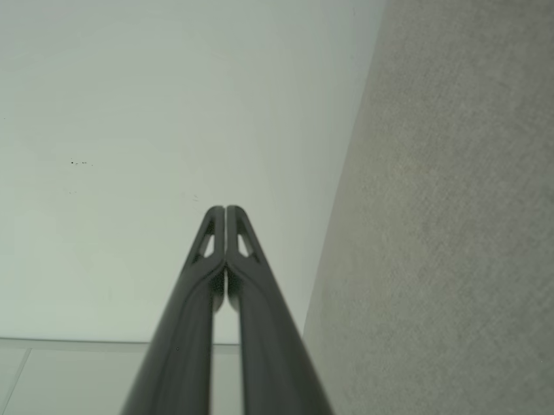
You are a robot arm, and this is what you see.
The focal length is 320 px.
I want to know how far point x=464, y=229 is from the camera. 210 mm
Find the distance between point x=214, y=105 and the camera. 580 mm
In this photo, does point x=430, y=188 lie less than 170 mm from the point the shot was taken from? No
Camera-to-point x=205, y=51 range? 521 mm
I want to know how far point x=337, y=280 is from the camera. 433 mm
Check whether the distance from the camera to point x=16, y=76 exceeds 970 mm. No
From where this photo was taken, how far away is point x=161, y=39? 497 mm
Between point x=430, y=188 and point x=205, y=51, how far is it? 443 mm
